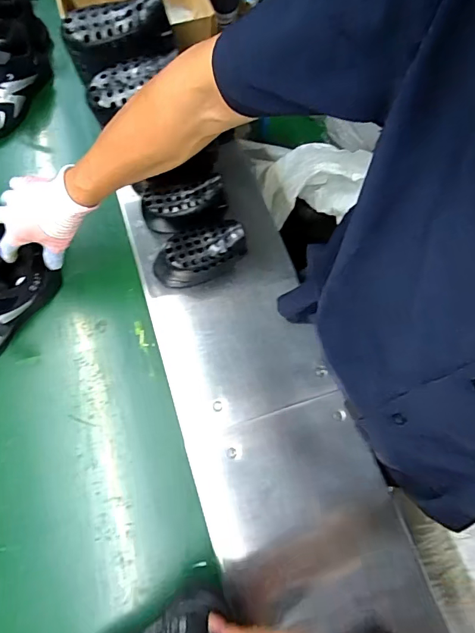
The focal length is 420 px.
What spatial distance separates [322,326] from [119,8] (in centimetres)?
51.1

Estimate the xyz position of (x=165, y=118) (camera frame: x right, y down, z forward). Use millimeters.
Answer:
(-67, -185, 367)

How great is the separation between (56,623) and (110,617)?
6.6 cm

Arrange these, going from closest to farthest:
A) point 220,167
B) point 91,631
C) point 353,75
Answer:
point 353,75, point 91,631, point 220,167

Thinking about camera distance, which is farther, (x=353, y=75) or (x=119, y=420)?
(x=119, y=420)

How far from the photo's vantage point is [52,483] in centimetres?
59.4

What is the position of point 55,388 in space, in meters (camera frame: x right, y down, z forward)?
(-0.269, 0.101, 0.625)

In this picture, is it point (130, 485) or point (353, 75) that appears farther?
point (130, 485)

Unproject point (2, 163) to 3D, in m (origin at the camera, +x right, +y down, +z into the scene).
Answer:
(-0.430, -0.280, 0.708)

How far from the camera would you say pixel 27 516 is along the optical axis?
1.903 ft

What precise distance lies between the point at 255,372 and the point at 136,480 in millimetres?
216

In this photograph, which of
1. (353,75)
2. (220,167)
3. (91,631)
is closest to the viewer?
(353,75)

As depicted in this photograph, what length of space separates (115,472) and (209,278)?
303 mm

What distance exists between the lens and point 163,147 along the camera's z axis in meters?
0.394

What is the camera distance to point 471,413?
1.096 feet

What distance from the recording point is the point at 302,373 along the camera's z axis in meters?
0.646

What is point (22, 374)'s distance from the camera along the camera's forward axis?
0.624 meters

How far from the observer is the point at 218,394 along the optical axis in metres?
0.618

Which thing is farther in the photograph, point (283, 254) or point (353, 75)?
point (283, 254)

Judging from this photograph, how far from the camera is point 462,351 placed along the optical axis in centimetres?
30.4

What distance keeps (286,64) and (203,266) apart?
0.336 metres

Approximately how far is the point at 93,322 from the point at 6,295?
0.134 metres

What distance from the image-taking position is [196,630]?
0.470m
